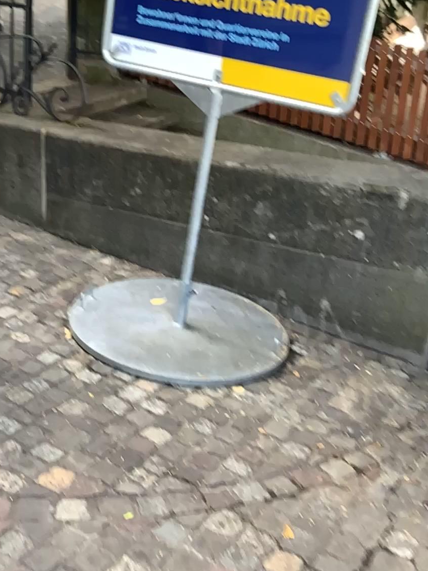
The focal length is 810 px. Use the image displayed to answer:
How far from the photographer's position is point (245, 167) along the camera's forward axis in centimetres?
369

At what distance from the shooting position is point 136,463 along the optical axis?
99.6 inches

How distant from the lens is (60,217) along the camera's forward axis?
4.23m

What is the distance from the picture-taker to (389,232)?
3453 mm

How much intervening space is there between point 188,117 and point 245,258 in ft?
2.80

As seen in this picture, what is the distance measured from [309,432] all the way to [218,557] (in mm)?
776

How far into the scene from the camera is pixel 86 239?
4.17 meters

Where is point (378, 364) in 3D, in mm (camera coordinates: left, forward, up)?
(-687, 3455, -331)

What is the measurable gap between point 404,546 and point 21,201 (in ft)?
9.22

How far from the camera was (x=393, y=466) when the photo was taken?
2697 mm

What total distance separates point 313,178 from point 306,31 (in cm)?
82

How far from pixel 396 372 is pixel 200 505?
4.38 feet

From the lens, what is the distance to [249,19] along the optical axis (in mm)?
2942

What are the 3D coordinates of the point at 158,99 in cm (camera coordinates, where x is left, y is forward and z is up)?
(31, 445, 104)

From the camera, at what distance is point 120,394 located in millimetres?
2885

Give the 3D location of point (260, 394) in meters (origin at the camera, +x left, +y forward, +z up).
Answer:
(-0.17, 3.05, -0.41)

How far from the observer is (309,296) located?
12.2 feet
